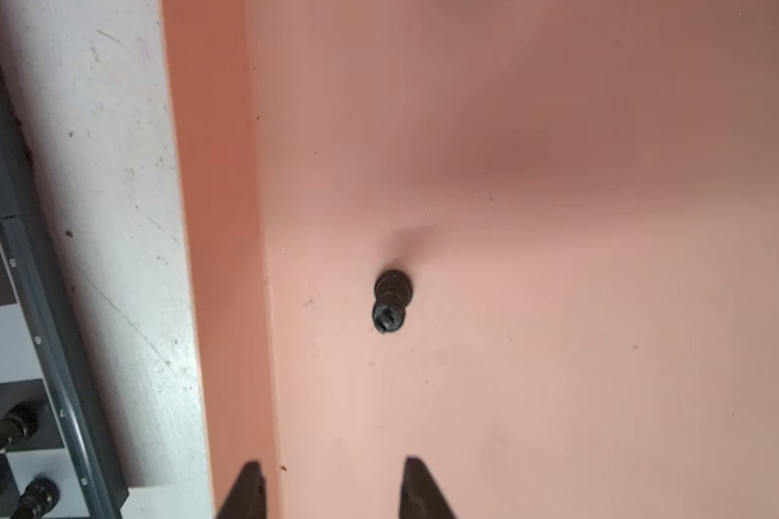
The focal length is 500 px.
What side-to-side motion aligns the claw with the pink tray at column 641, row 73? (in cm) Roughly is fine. right: 9 cm
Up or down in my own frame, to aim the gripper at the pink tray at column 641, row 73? up
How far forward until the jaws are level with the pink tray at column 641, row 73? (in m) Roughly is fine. roughly 0.08 m
